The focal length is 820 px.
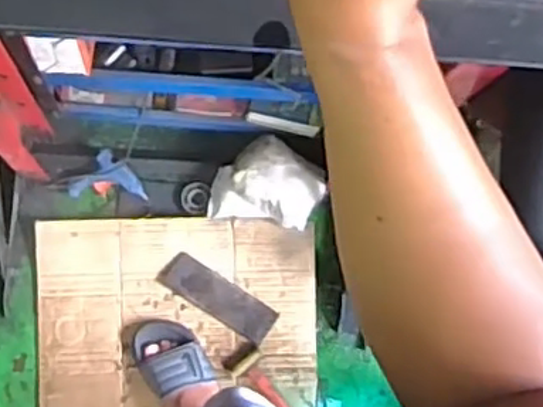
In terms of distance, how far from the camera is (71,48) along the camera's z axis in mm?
1142

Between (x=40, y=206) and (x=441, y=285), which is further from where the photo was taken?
(x=40, y=206)

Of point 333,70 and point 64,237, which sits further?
point 64,237

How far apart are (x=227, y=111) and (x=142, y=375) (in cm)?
49.0

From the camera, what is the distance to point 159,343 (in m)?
1.45

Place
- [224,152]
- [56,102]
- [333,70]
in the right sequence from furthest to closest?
[224,152]
[56,102]
[333,70]

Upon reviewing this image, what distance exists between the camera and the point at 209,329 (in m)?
1.48

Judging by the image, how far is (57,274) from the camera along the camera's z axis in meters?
1.45

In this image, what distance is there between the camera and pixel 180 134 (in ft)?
4.98

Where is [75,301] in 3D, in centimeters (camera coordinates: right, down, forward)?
(-35.4, 17.7, 145.8)

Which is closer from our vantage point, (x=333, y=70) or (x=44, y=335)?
(x=333, y=70)

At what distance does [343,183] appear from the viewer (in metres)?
0.42

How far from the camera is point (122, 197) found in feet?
4.87

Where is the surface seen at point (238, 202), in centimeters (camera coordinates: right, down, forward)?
(-5.9, -0.2, 147.3)

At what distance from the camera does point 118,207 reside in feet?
4.89

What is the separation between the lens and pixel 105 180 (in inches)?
58.02

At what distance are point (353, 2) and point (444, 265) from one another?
134 millimetres

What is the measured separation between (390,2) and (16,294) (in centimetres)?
123.4

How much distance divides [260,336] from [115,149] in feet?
1.41

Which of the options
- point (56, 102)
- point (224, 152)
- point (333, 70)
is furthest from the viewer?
point (224, 152)

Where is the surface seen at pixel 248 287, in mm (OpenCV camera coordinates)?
(-42, 153, 1501)

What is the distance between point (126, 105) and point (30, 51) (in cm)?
30.9

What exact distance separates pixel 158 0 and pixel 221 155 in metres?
0.95
